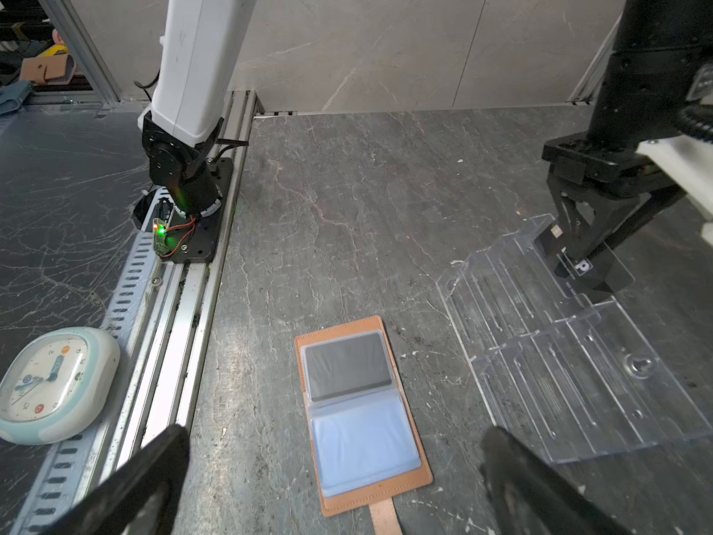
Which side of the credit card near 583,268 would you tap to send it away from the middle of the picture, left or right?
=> Left
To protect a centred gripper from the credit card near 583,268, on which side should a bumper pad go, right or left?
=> Right
